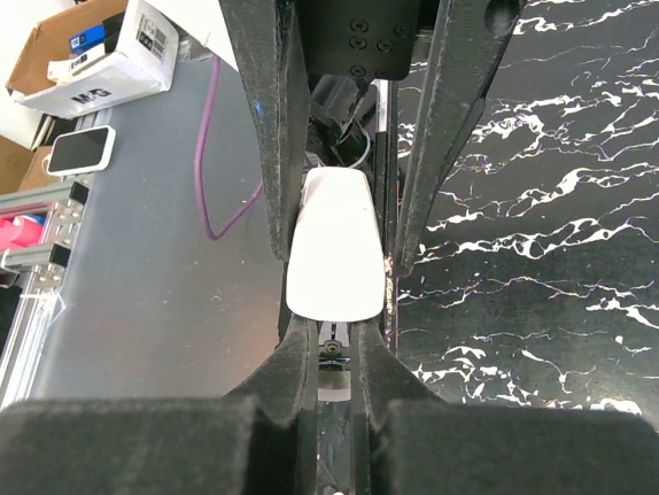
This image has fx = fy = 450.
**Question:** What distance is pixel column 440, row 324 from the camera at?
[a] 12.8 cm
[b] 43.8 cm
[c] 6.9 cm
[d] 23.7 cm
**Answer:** b

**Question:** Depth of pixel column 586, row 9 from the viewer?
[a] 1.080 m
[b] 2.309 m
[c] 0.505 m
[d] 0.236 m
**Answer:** c

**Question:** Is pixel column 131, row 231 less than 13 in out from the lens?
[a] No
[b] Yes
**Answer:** a

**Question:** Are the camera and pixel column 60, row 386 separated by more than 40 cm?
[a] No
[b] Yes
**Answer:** b

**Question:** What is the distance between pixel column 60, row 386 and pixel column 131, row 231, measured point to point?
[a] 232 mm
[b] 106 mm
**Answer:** a

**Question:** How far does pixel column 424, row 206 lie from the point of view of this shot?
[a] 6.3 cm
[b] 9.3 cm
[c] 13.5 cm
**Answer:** c

